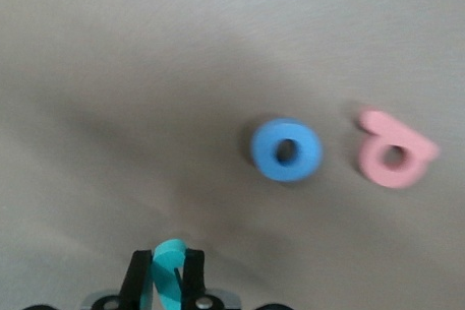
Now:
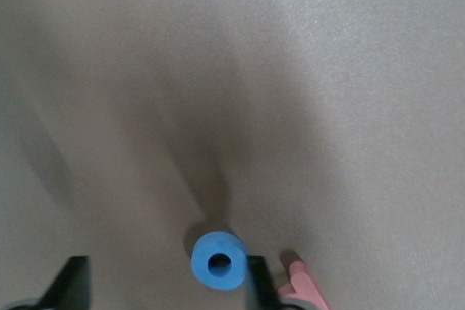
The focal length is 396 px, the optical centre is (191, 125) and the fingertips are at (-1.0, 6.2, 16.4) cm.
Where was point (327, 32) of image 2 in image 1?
out of view
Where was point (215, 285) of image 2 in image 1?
[294, 176]
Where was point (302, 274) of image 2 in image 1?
[375, 115]
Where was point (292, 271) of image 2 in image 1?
[364, 118]
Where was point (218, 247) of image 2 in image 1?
[276, 135]
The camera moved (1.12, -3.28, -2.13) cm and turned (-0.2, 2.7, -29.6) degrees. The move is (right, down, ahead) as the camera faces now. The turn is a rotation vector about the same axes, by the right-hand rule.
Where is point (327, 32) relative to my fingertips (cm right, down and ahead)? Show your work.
Match in image 1: out of view, so can't triangulate
Depth ≈ 15.0 cm
Right of the camera = (x − centre x) × depth / focal length = (327 − 191) × 15.0 / 396 = 5.2 cm
Down from the camera = (y − centre y) × depth / focal length = (32 − 125) × 15.0 / 396 = -3.5 cm
Offset = (right, down, depth) − fingertips = (5.2, -3.5, 15.0) − (-1.0, 6.2, 16.4) = (6.2, -9.7, -1.4) cm
Between the fingers? no
